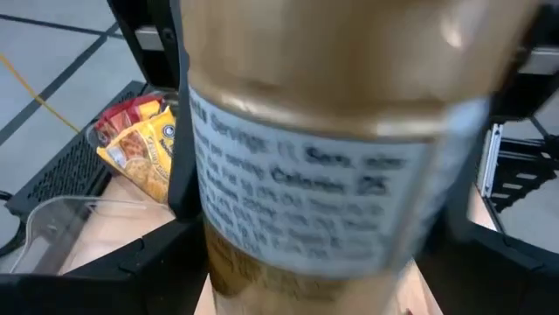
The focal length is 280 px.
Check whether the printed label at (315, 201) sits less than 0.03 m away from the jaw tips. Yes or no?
no
